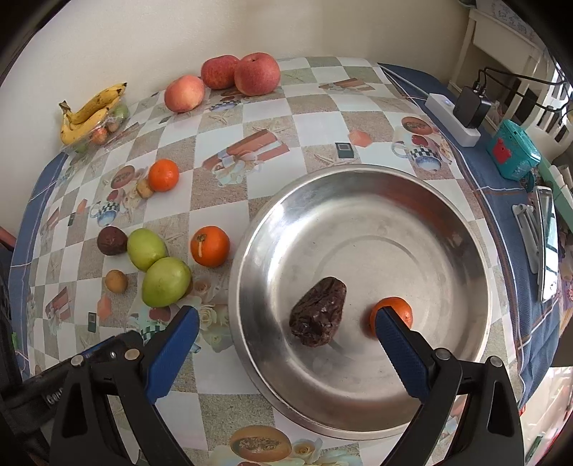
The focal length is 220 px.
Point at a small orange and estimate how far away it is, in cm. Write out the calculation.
Pixel: (210, 245)
Opposite edges: (209, 226), (209, 267)
Span in pixels = 267 - 226 = 41 px
True span ≈ 3.4 cm
Distance = focal length × true span / span in pixels = 220 × 3.4 / 41 = 18.2 cm
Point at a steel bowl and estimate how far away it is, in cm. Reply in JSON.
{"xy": [371, 227], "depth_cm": 19.6}
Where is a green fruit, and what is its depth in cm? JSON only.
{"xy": [168, 279], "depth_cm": 15.9}
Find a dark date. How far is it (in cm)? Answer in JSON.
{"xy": [315, 319], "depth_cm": 14.0}
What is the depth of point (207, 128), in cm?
26.0
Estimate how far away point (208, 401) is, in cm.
14.8
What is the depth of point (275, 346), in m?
0.16
